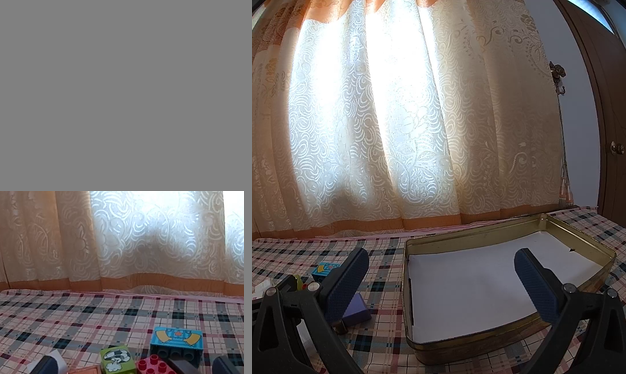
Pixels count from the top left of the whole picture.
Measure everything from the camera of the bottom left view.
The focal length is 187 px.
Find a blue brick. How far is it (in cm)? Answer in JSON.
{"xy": [176, 344], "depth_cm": 20.8}
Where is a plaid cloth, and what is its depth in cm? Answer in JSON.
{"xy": [18, 328], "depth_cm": 29.7}
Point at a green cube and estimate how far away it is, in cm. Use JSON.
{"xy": [117, 366], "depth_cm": 18.1}
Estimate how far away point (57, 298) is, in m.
0.404
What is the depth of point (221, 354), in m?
0.228
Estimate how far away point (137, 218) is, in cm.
35.8
